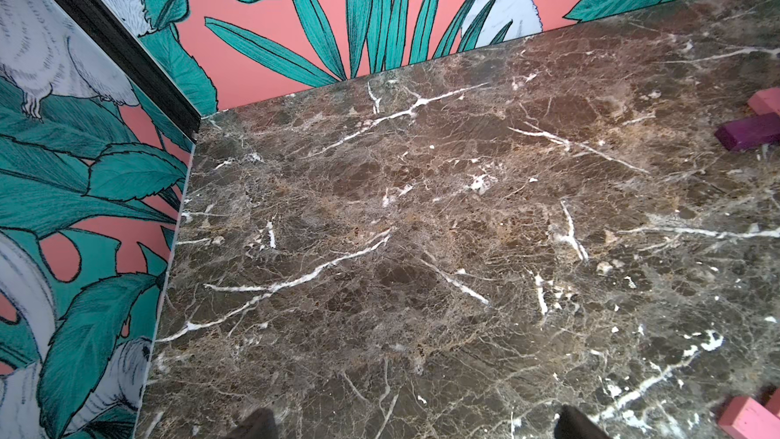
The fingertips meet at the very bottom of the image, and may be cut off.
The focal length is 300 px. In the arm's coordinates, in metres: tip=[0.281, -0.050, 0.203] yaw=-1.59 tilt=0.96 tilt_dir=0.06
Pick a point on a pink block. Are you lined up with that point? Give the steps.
Pink block: pixel (756, 429)
Going straight down, the gripper lands at: (438, 424)
Error right in the image ≈ 0.239 m
Error up in the image ≈ -0.004 m
Image right, in the arm's axes = (cos(yaw), sin(yaw)) = (cos(-1.59), sin(-1.59)) = (-0.019, -1.000)
Image up, in the arm's axes = (-sin(yaw), cos(yaw)) = (1.000, -0.019)
Move = error right * image right + error up * image up = 0.239 * (-0.019, -1.000) + (-0.004) * (1.000, -0.019) = (-0.009, -0.239) m
Goal = tip + move = (0.281, -0.050) + (-0.009, -0.239) = (0.272, -0.289) m
Distance to move = sqrt((-0.009)^2 + (-0.239)^2) = 0.239 m
Lined up (within 0.02 m)? 0.239 >= 0.02, so no
